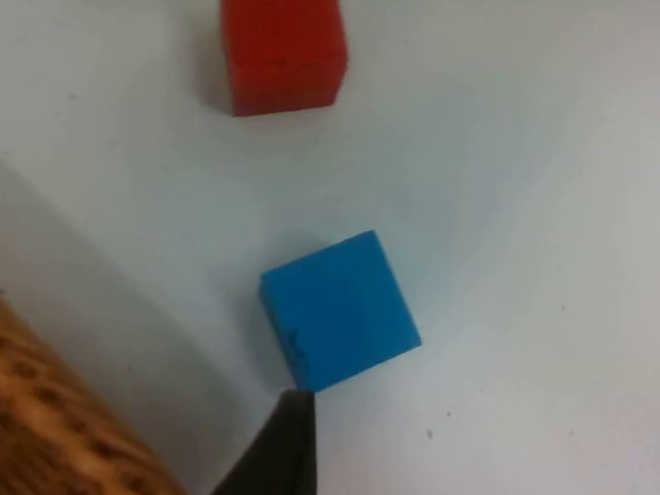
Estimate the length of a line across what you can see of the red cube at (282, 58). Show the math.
True size ≈ 4.9 cm
Opposite edges: (226, 58), (347, 58)
Size in pixels = 347 − 226 = 121 px
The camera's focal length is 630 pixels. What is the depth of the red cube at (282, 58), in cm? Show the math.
Depth = focal length × true size / size in pixels = 630 × 4.9 / 121 = 25.5 cm
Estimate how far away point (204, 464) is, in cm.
27.0
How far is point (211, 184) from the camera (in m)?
0.291
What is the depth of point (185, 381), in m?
0.275
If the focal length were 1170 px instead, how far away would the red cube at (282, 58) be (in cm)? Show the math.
Depth = focal length × true size / size in pixels = 1170 × 4.9 / 121 = 47.4 cm
